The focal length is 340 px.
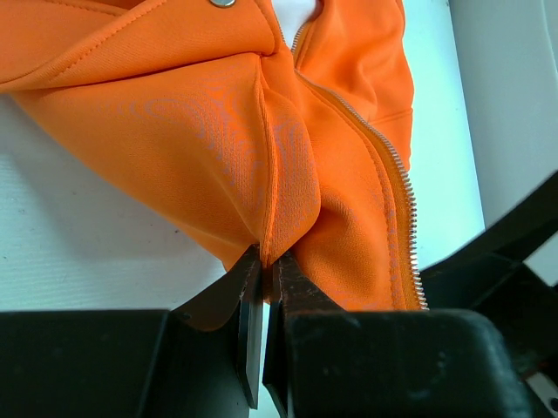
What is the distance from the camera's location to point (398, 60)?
43.4 centimetres

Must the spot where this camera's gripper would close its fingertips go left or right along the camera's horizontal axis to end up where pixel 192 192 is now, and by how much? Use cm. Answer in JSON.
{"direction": "left", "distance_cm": 3.2}

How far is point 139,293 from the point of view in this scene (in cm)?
21.3

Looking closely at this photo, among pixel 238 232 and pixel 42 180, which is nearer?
pixel 238 232

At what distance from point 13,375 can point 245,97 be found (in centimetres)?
13.4

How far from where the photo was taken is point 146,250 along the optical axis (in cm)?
22.0

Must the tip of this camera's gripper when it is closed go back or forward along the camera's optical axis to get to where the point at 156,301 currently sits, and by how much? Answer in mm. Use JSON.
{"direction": "forward", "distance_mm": 70}

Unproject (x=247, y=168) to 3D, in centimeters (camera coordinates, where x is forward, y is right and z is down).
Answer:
(13.3, -1.3, -1.8)

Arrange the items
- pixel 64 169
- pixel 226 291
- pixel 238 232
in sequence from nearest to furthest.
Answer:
pixel 226 291
pixel 238 232
pixel 64 169

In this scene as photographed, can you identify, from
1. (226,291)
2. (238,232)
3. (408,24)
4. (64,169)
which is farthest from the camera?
(408,24)

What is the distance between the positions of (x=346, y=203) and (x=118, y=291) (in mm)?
153

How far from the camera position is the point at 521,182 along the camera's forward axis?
653 mm

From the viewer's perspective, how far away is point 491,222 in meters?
0.690

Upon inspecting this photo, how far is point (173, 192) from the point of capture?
5.67 inches

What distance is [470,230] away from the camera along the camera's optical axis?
2.019ft

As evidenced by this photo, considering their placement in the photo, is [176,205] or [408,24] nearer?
[176,205]

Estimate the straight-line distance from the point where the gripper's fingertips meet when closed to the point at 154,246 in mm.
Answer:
107

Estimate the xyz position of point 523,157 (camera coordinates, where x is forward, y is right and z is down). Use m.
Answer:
(0.652, 0.468, -0.110)

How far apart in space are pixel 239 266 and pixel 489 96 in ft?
2.534

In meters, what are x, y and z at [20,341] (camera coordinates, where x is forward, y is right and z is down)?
(0.033, -0.025, 0.012)

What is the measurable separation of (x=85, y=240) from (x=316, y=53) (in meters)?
0.263

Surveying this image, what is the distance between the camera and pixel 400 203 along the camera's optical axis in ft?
0.467

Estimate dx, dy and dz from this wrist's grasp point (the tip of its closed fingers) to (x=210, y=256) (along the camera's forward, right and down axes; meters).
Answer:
(0.102, -0.046, 0.015)

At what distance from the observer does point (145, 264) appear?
0.715ft

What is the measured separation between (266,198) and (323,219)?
0.024 m

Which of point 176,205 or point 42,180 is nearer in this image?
point 176,205
